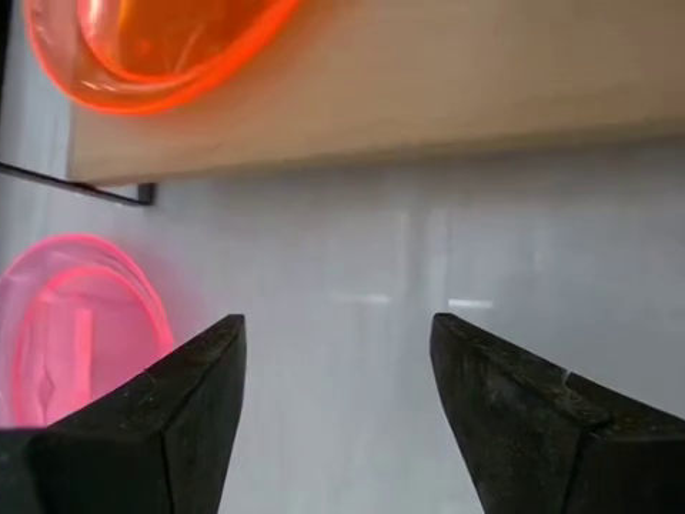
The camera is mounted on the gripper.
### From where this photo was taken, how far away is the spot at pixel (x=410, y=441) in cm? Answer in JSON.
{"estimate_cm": 18.2}

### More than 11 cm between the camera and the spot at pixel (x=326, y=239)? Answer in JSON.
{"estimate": true}

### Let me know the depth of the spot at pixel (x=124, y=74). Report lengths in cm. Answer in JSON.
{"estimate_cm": 17.9}

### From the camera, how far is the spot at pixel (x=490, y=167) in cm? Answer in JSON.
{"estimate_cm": 18.1}

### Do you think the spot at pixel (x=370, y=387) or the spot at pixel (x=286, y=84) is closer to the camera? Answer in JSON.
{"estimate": "spot at pixel (x=286, y=84)"}

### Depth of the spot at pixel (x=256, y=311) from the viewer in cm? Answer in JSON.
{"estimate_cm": 21.1}

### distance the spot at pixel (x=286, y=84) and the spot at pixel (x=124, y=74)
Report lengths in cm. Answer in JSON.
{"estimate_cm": 7.0}

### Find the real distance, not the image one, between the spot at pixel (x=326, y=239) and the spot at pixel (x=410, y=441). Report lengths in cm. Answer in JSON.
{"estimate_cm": 8.9}

